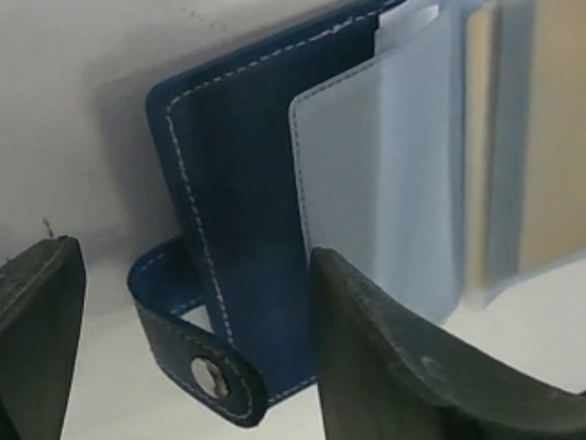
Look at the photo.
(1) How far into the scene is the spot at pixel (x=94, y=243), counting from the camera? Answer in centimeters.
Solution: 16.6
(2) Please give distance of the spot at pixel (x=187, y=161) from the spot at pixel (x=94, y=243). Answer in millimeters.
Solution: 34
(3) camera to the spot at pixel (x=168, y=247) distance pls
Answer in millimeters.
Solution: 169
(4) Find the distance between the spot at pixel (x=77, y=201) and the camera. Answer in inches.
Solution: 6.2
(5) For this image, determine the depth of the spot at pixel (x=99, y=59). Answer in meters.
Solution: 0.145
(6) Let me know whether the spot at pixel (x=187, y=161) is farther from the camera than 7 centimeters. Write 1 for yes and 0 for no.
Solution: 1
